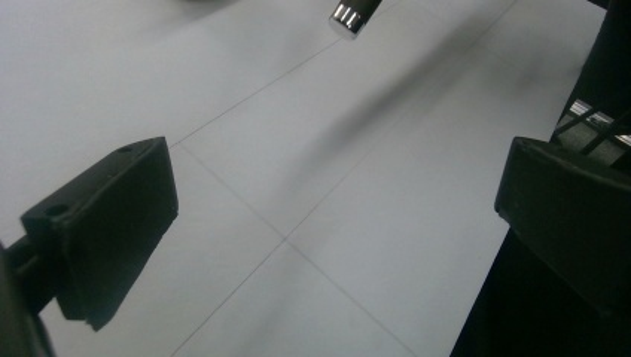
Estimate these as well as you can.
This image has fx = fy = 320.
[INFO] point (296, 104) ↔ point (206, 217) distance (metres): 0.110
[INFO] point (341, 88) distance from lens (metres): 0.264
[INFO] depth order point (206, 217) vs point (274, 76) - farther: point (274, 76)
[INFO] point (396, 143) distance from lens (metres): 0.245
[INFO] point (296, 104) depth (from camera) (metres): 0.245
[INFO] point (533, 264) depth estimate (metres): 0.215
